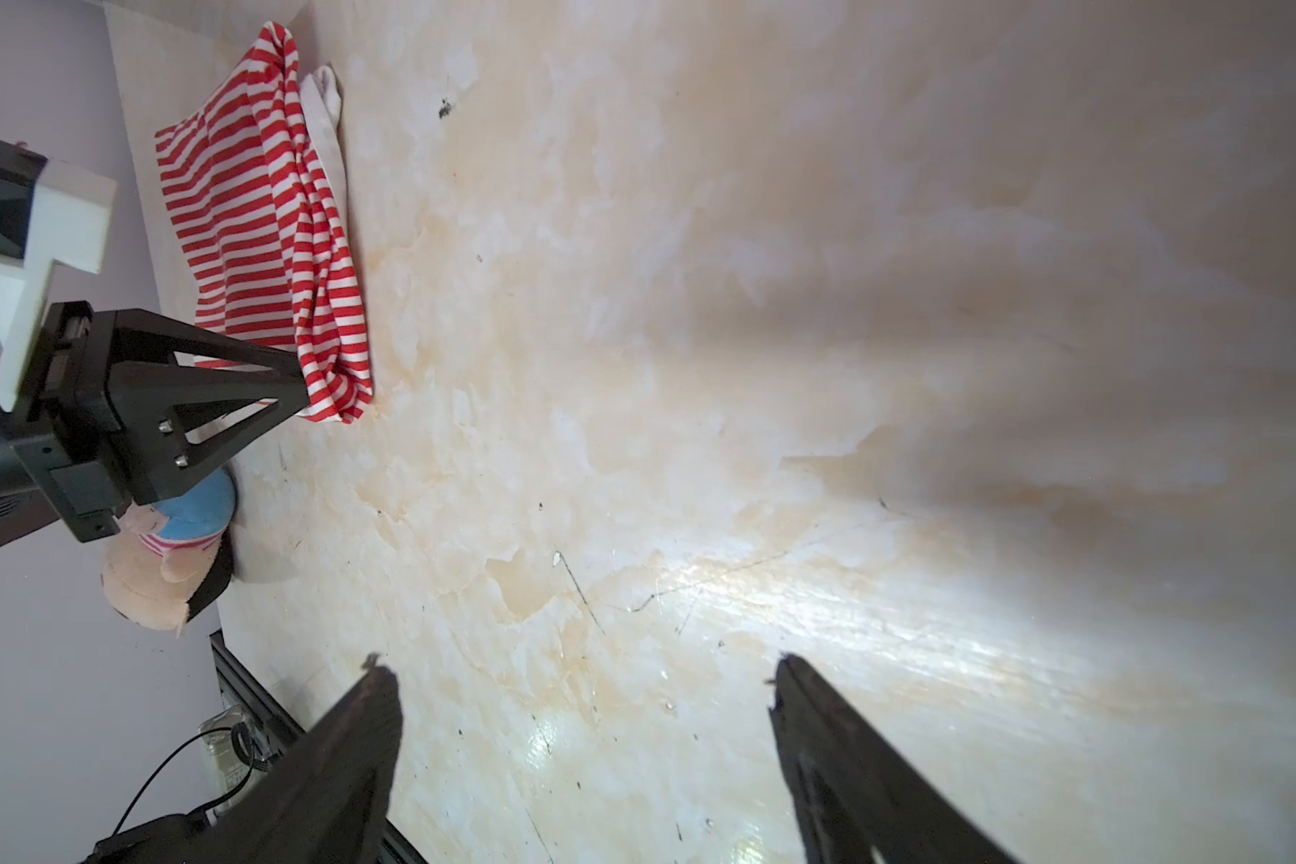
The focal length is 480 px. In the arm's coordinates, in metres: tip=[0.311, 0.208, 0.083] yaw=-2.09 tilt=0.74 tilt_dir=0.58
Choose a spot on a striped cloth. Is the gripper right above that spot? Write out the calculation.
Striped cloth: pixel (247, 190)
Where the gripper would land: (741, 565)
Offset right in the picture ≈ -0.312 m
Offset up in the picture ≈ 0.149 m
Picture right, in the arm's axes = (cos(yaw), sin(yaw)) = (cos(-2.09), sin(-2.09)) = (-0.496, -0.868)
Picture up, in the arm's axes = (-sin(yaw), cos(yaw)) = (0.868, -0.496)
Move = offset right · picture right + offset up · picture up = -0.312 · (-0.496, -0.868) + 0.149 · (0.868, -0.496) = (0.284, 0.197) m
New position = tip + move = (0.311, 0.208) + (0.284, 0.197) = (0.595, 0.405) m
Length of the move = √(0.284² + 0.197²) = 0.346 m
Lined up (within 0.02 m)? 0.346 ≥ 0.02, so no
